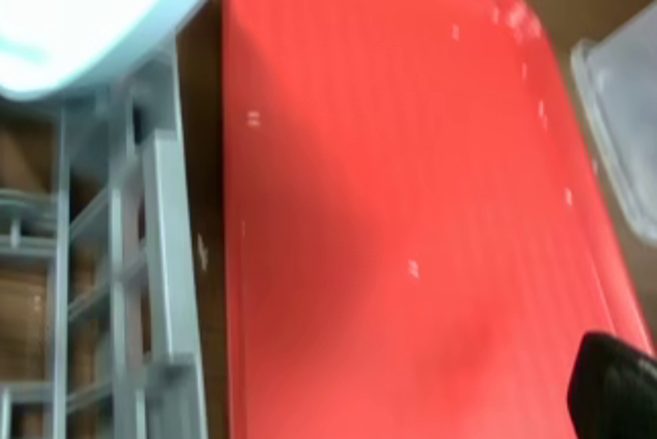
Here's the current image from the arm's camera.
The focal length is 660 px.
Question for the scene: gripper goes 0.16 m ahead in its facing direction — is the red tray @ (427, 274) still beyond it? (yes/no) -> Yes.
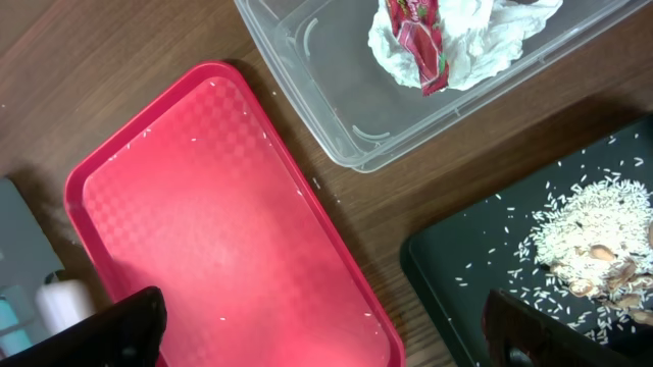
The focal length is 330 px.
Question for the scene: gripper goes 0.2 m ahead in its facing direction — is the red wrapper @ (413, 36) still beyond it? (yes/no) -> Yes.
